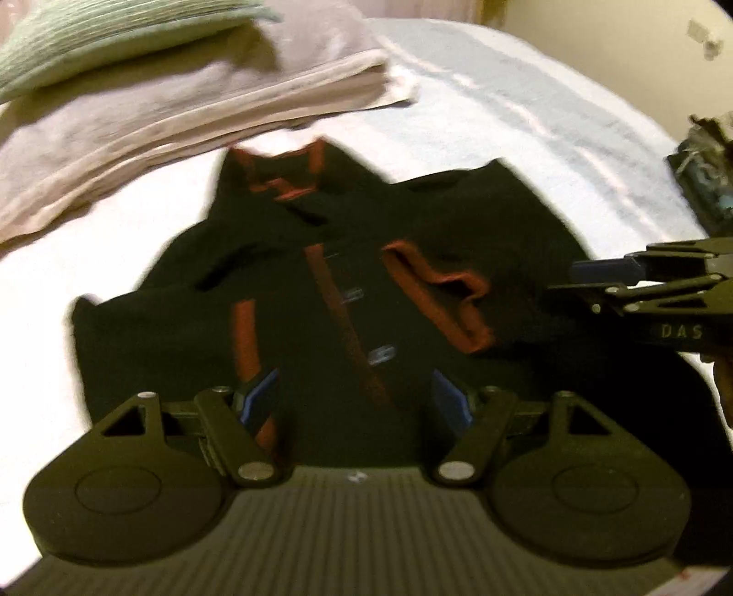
Behind the spot at pixel (165, 330), at a greater camera distance, sits the spot at pixel (443, 69), by 34.6cm.
Behind the spot at pixel (361, 196), at a greater camera distance, sits the spot at pixel (567, 135), by 15.7cm.
The camera sees the spot at pixel (322, 329) at a depth of 22.5cm.
